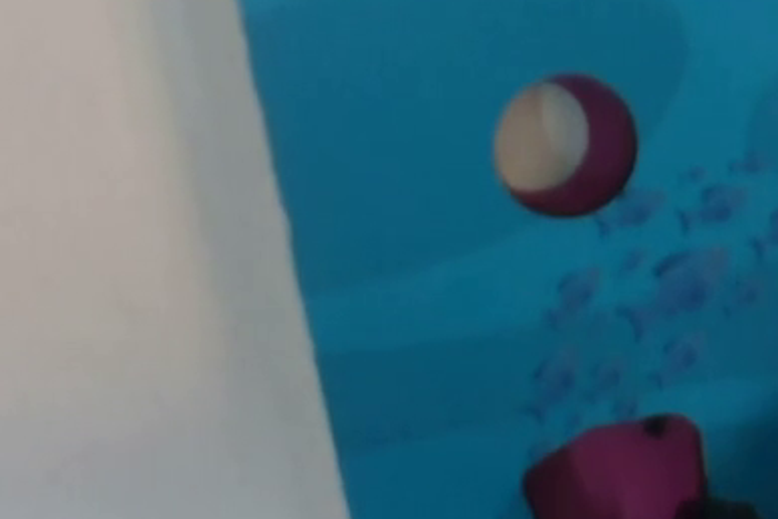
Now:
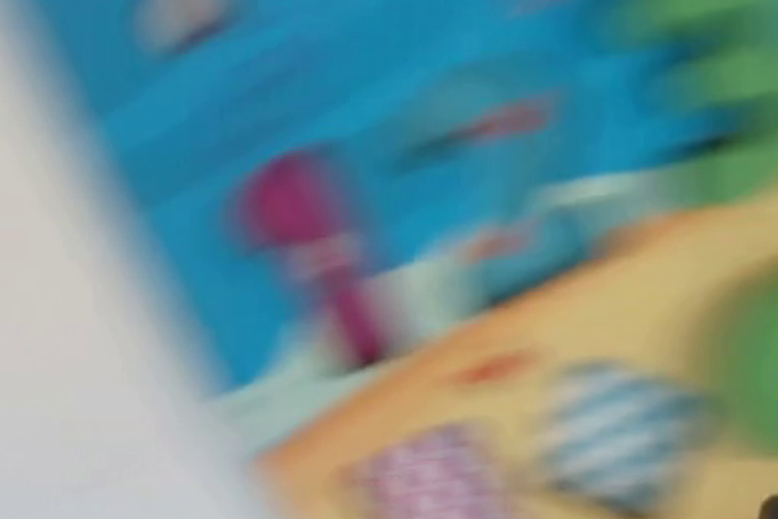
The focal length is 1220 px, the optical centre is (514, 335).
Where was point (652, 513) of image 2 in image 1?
out of view
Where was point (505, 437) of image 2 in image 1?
out of view
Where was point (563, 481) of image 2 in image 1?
out of view
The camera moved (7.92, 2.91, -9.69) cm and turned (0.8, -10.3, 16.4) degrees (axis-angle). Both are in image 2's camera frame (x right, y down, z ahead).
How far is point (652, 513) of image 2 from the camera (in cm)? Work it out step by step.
In image 1: out of view, so can't triangulate
Estimated depth: about 23.8 cm
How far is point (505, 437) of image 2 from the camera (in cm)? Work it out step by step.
In image 1: out of view, so can't triangulate
Estimated depth: about 23.2 cm
